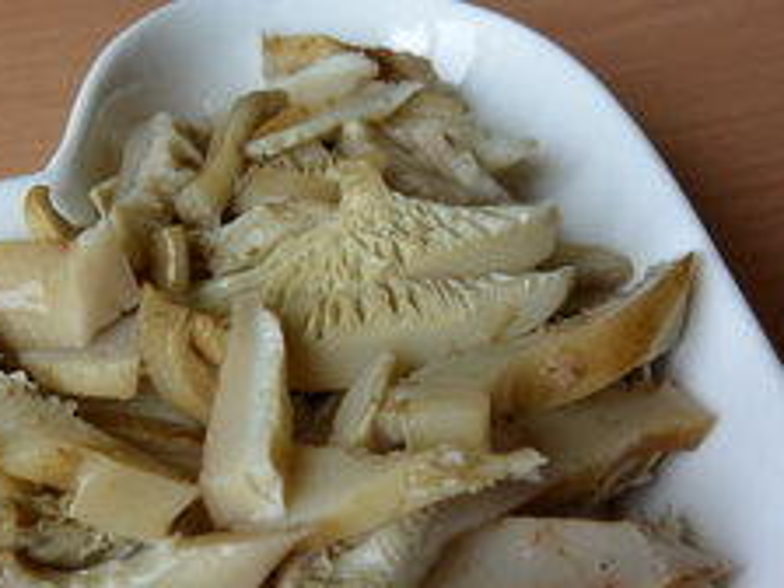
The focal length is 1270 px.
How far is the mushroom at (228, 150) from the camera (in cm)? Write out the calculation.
Edge pixels: (266, 89), (189, 224)
True span ~ 3.2 cm
Apparent span = sqrt((266 - 189)**2 + (224 - 89)**2) = 155 px
Depth = focal length * true span / apparent span = 1270 * 3.2 / 155 = 26.2 cm
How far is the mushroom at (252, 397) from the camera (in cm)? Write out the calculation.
Edge pixels: (256, 296), (226, 529)
True span ~ 4.0 cm
Apparent span = sqrt((256 - 226)**2 + (529 - 296)**2) = 235 px
Depth = focal length * true span / apparent span = 1270 * 4.0 / 235 = 21.6 cm
